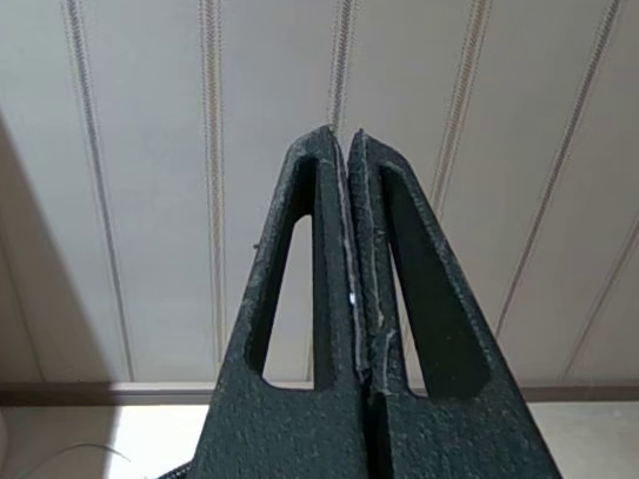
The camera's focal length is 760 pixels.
**What's the z-distance of the spot at pixel (x=578, y=433) from the camera, in inches?**
Approximately 40.1 inches

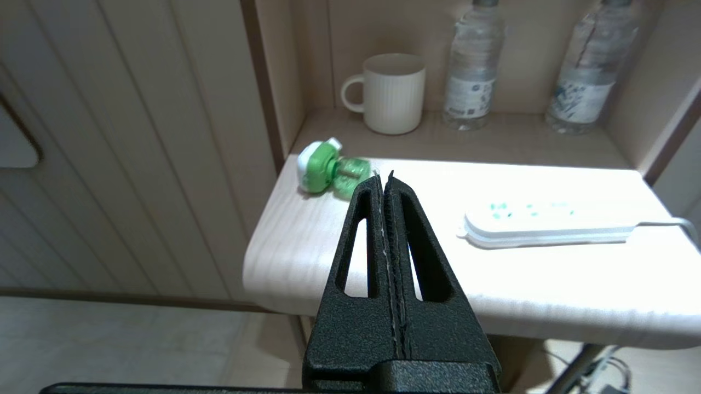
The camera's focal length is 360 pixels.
**What's the z-distance of the spot at pixel (x=519, y=326) from the camera, in inches?**
Approximately 14.0 inches

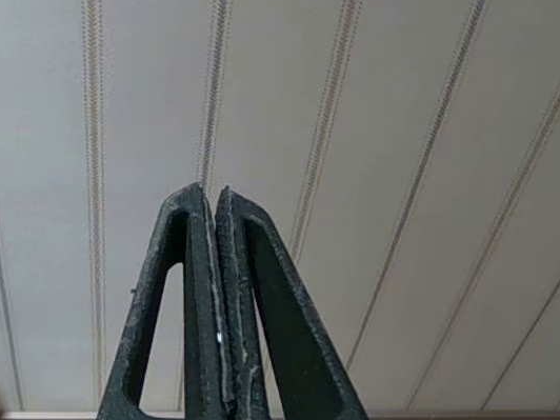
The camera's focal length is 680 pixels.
**What's the z-distance of the spot at pixel (x=305, y=41) from the camera, in inches?**
Approximately 25.8 inches

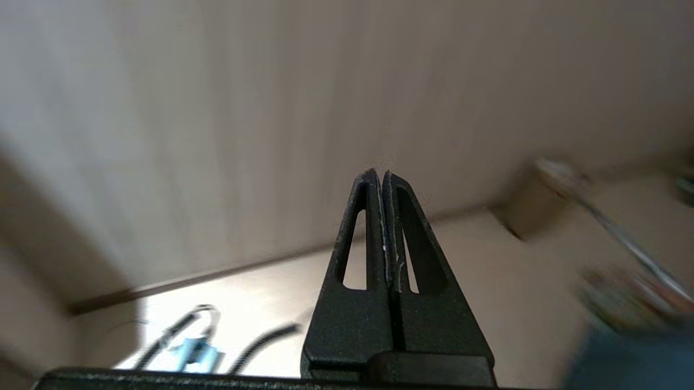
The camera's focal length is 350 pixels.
**What's the z-distance of the spot at pixel (x=522, y=361) from the camera, in inches?**
Approximately 39.1 inches

